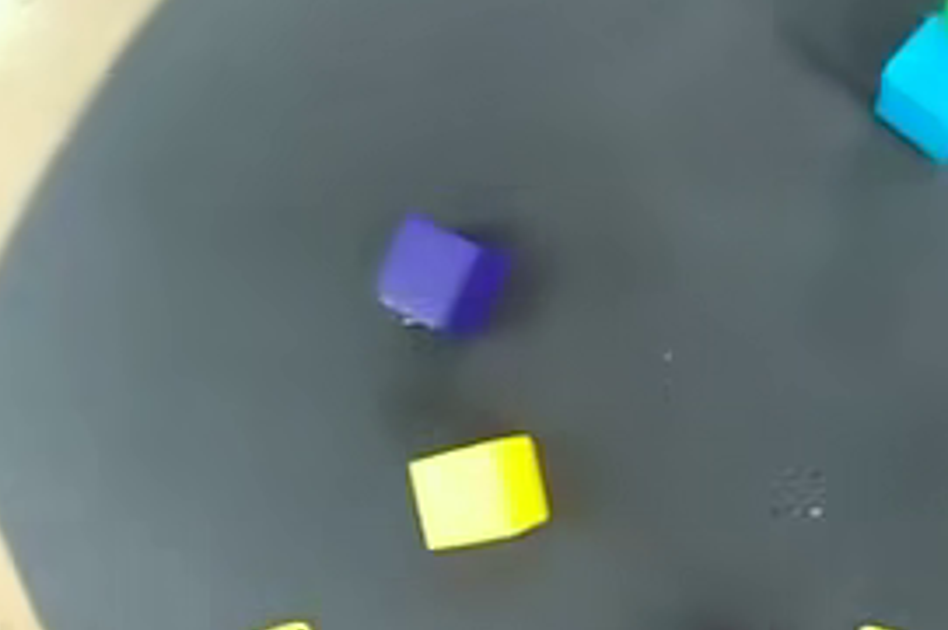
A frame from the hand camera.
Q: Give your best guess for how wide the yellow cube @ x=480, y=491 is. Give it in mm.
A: 43
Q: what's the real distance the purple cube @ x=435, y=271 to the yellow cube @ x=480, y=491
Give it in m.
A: 0.07
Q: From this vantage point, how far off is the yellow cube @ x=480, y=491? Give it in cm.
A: 23
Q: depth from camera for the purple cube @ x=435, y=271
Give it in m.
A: 0.24
